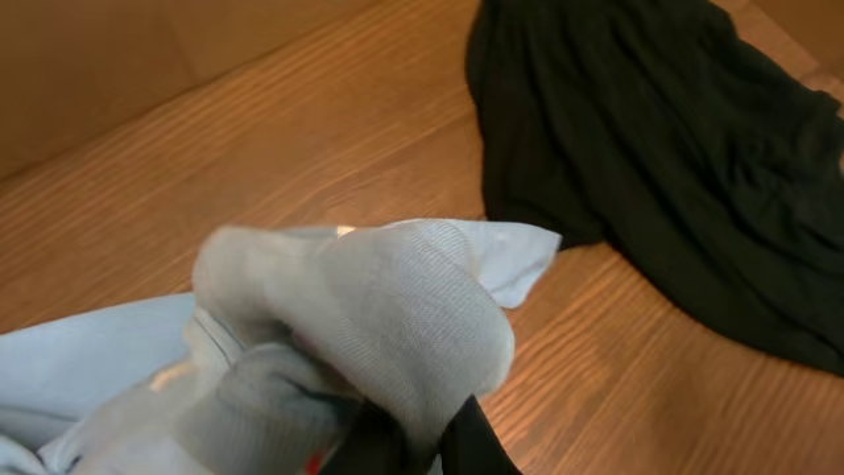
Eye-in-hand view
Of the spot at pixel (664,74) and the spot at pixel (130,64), the spot at pixel (664,74) is lower.
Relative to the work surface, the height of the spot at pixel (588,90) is 0.016 m.
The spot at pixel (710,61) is 0.022 m above the work surface.
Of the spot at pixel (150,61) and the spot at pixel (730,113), the spot at pixel (730,113) is lower.
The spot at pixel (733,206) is 0.023 m above the work surface.
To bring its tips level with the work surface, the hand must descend 0.269 m.
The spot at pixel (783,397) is 0.000 m above the work surface.
